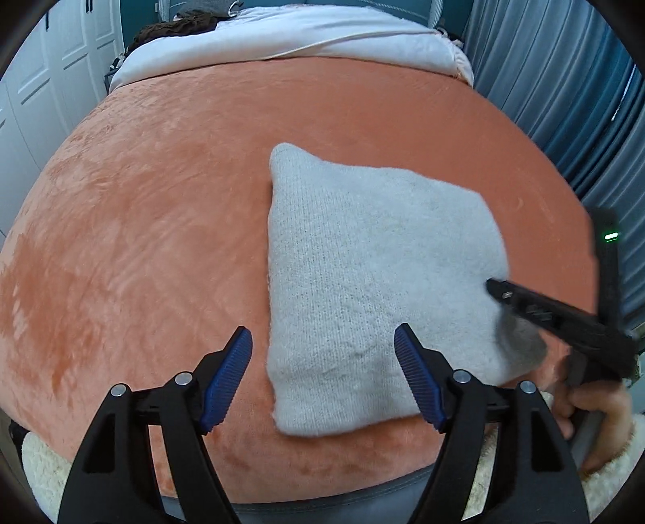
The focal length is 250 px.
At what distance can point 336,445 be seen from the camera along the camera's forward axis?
166 mm

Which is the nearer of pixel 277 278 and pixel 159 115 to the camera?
pixel 277 278

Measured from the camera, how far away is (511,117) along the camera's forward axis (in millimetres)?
1061

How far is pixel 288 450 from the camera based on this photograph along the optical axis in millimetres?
159

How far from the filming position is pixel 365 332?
5.68 inches

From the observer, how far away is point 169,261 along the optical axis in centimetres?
23.1

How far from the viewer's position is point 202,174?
302 millimetres

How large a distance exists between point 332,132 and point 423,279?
1.052 ft

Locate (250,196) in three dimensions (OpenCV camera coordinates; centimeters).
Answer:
(-8.8, -8.0, 28.9)

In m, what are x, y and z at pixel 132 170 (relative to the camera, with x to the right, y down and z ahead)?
(-0.310, -0.150, 0.298)

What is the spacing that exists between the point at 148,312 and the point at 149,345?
0.112ft

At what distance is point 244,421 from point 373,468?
0.395 ft

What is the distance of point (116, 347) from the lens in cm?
17.3

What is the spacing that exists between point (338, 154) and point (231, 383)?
345 millimetres

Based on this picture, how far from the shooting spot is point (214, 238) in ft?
0.830

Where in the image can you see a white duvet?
(306, 40)

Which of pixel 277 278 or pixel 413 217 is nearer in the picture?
pixel 277 278

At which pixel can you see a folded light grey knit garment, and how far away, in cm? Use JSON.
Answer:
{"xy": [375, 274], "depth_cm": 16.5}

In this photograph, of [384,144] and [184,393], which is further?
[384,144]

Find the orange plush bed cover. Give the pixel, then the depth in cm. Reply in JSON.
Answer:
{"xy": [153, 210], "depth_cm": 26.3}

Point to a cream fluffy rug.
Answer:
(44, 468)
